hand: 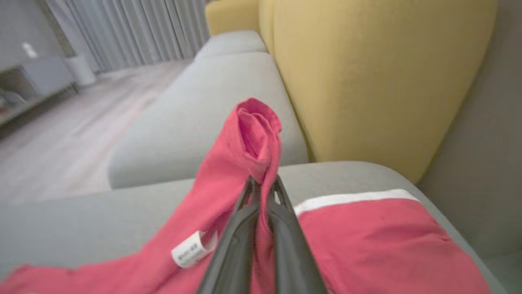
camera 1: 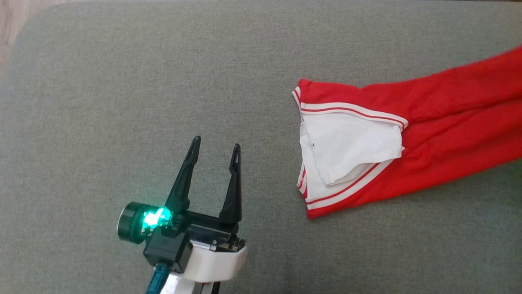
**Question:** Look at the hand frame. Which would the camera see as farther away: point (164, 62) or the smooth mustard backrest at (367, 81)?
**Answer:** point (164, 62)

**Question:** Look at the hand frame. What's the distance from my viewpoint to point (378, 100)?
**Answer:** roughly 39.3 cm

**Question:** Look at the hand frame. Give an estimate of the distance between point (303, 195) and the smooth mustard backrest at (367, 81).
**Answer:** roughly 24.8 cm

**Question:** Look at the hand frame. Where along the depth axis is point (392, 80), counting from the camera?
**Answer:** roughly 36.8 cm

